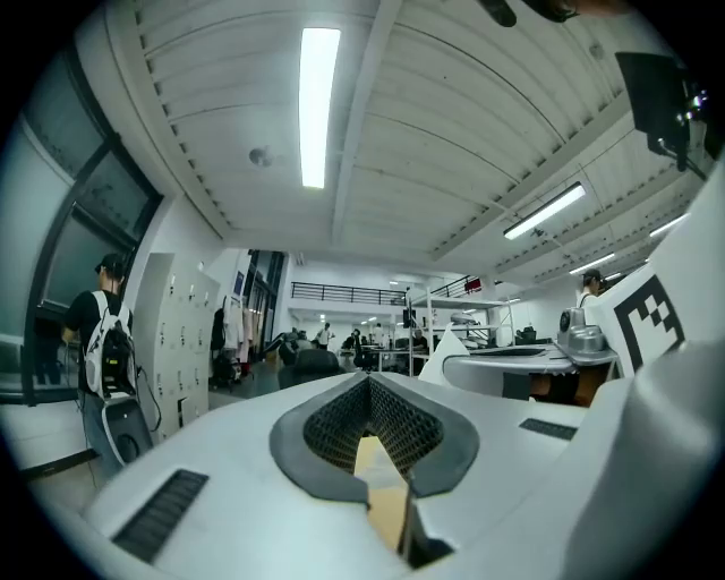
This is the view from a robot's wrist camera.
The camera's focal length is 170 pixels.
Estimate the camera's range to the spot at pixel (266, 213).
6.7 ft

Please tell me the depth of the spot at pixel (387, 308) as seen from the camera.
16.6 ft

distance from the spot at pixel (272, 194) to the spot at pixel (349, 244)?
4.4 ft

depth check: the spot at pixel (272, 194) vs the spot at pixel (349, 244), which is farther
The spot at pixel (349, 244)

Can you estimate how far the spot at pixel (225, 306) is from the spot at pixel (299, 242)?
5.0 ft

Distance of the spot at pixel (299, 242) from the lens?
8.3 ft

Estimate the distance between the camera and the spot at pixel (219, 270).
7.4 ft

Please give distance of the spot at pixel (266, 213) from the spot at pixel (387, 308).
13.0 ft

